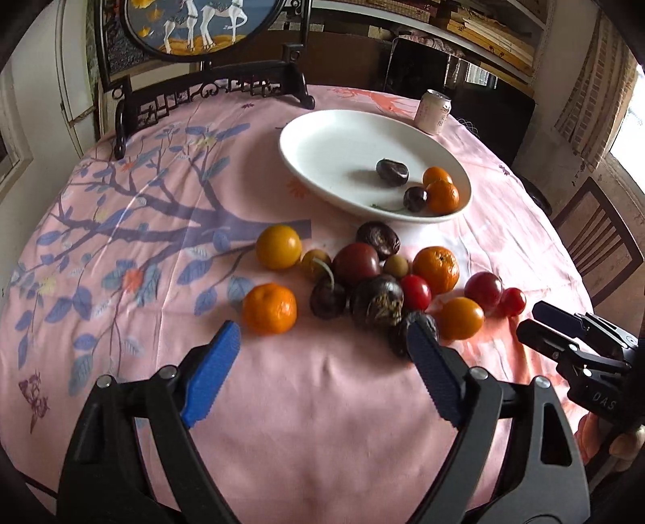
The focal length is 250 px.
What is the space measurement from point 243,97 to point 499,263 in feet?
1.839

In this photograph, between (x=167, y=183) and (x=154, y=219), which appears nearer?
(x=154, y=219)

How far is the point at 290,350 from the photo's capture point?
167 mm

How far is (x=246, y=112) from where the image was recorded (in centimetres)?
39.3

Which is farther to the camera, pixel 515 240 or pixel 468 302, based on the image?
pixel 515 240

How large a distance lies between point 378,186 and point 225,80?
0.375 m

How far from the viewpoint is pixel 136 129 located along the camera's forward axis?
1.076ft

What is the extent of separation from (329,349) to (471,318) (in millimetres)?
113

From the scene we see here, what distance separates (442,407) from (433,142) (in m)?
0.384

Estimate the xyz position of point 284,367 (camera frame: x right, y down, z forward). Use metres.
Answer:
(-0.026, 0.077, 0.159)

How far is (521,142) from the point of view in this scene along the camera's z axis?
103.5 centimetres

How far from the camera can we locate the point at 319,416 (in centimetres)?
13.9

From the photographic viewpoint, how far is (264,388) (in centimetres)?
14.7

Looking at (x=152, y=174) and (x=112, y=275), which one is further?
(x=152, y=174)

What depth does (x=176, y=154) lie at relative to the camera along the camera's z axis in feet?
0.964

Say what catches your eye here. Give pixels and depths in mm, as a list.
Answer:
- tangerine [269, 308]: 155 mm

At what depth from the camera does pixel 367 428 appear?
0.447 ft

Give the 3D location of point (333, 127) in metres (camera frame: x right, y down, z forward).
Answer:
(0.016, -0.197, 0.344)
